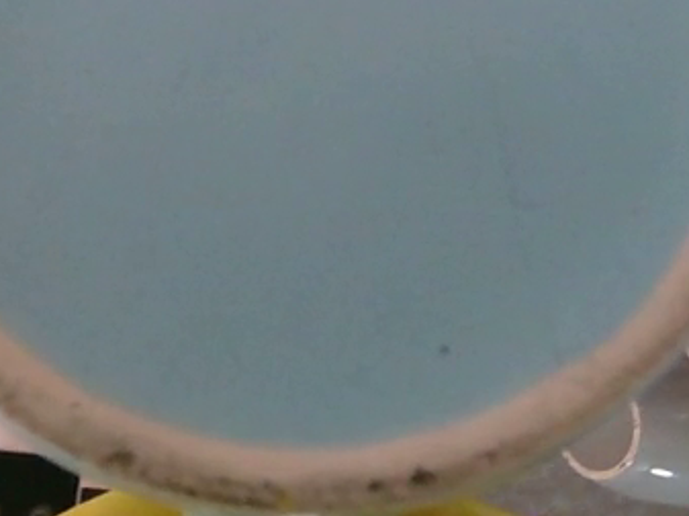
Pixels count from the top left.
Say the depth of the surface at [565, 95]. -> Approx. 5.2 cm.
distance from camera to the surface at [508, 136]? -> Approx. 5.2 cm.
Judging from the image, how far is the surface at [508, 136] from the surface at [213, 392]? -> Approx. 2.5 cm.
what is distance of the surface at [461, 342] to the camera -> Approx. 5.2 cm.
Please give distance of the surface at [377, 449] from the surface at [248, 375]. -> Approx. 0.9 cm.
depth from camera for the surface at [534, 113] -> Approx. 5.2 cm.
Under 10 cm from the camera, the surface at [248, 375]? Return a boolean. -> True
